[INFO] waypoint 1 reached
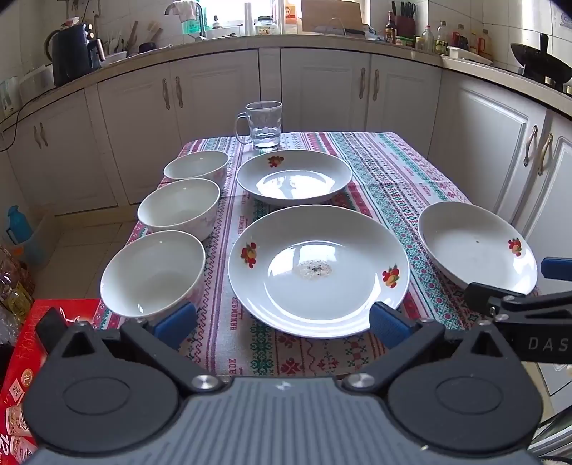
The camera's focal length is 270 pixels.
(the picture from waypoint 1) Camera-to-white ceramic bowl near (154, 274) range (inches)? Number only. 10.4
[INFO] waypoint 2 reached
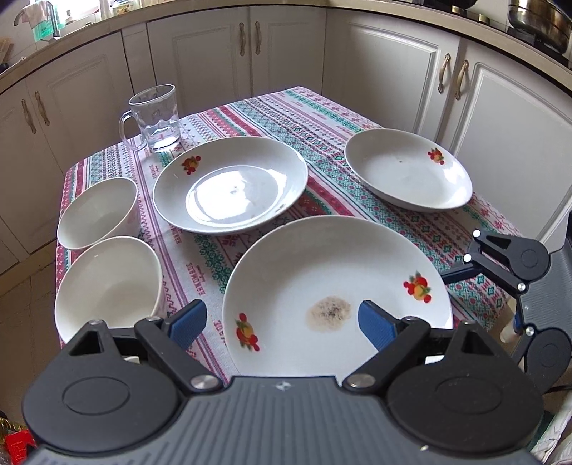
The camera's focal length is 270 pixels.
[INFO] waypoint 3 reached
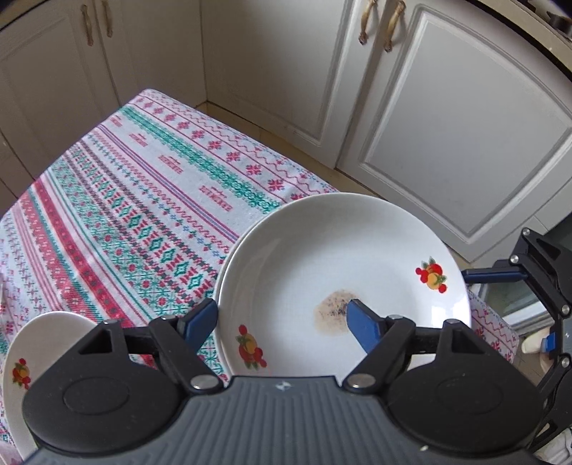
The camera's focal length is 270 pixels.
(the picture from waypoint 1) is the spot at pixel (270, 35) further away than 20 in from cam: Yep.
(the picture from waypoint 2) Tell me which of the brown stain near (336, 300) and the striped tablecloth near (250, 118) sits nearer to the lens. brown stain
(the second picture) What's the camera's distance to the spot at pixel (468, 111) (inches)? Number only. 24.6
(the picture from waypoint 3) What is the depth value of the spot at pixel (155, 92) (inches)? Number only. 12.8
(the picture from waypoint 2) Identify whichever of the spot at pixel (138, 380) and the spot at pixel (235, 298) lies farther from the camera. spot at pixel (235, 298)
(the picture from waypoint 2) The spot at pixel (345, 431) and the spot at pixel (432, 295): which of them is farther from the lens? spot at pixel (432, 295)
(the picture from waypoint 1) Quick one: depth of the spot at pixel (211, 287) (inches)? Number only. 11.0
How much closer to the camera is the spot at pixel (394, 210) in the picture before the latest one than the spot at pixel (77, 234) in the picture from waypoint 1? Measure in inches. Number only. 37.9
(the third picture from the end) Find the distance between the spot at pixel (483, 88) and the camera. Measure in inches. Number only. 26.7
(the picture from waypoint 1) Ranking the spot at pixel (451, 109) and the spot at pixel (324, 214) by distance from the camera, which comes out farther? spot at pixel (451, 109)
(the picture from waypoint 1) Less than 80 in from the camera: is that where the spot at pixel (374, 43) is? Yep.
